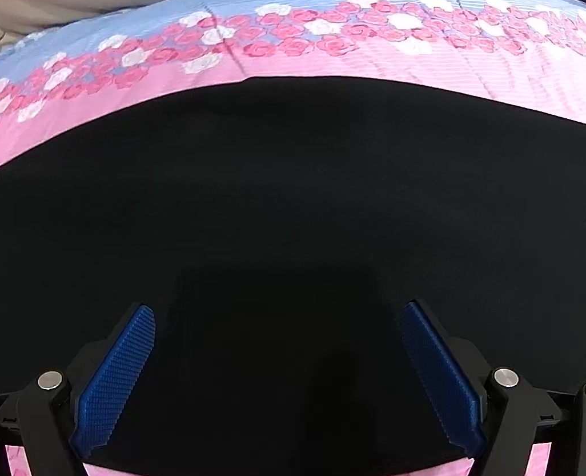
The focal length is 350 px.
<question>Estimate depth: point (x=414, y=248).</question>
<answer>16.3 cm</answer>
<question>how far apart point (x=139, y=297) and point (x=414, y=248)</question>
<answer>13.5 cm</answer>
<question>What's the depth to point (x=554, y=274)?</question>
<answer>14.9 cm</answer>
<question>How far from the camera would you say point (x=442, y=291) is?</question>
<answer>15.2 cm</answer>
<question>which one is more distant point (x=380, y=242) or point (x=133, y=52)</question>
<answer>Point (x=133, y=52)</answer>
<question>how far between point (x=442, y=291) and point (x=520, y=252)</question>
<answer>5.2 cm</answer>
<question>Please report the distance between the lens and point (x=139, y=297).</question>
<answer>16.0 cm</answer>
